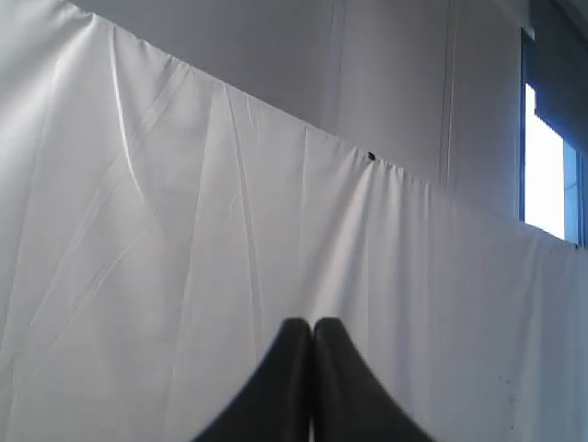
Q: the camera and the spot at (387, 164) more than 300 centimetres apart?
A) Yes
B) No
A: B)
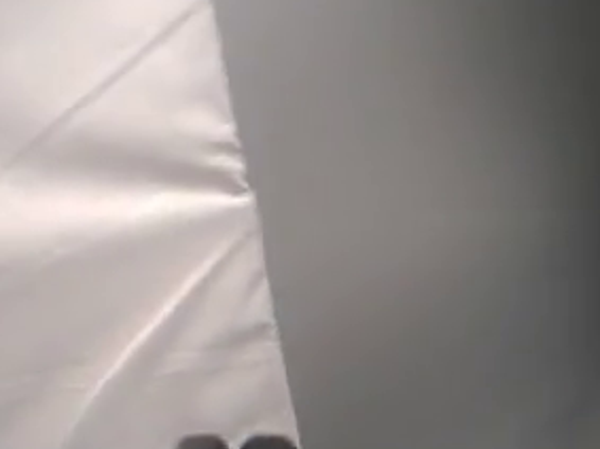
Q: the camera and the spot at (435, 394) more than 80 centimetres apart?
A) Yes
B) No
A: A)
